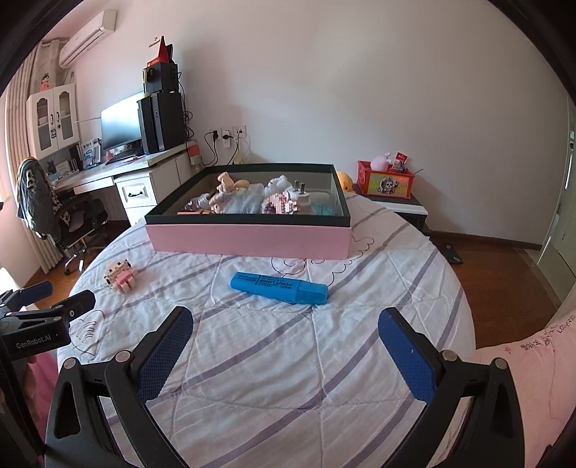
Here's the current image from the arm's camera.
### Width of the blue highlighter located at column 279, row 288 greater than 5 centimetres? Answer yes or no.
No.

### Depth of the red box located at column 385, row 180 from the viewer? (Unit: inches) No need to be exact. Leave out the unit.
46

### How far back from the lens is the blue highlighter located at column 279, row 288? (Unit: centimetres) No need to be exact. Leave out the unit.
22

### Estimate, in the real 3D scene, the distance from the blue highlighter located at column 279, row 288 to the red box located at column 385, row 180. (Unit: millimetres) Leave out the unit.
1193

